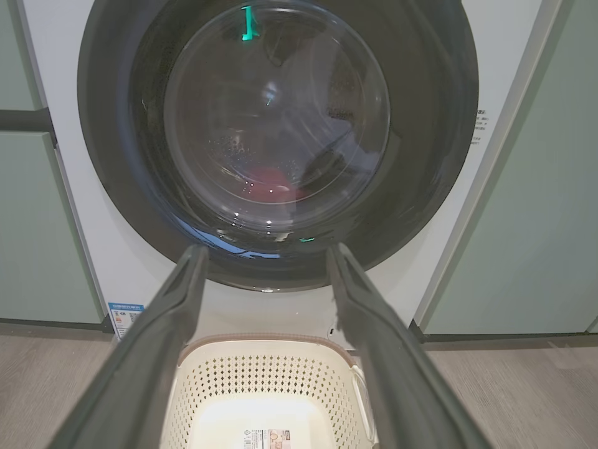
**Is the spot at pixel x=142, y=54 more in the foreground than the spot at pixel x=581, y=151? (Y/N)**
Y

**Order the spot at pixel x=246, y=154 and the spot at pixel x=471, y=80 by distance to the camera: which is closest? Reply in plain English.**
The spot at pixel x=471, y=80 sits closer.

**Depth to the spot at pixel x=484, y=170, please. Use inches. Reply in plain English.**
Depth: 18.5 in.

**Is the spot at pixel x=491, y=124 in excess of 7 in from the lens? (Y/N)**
Y

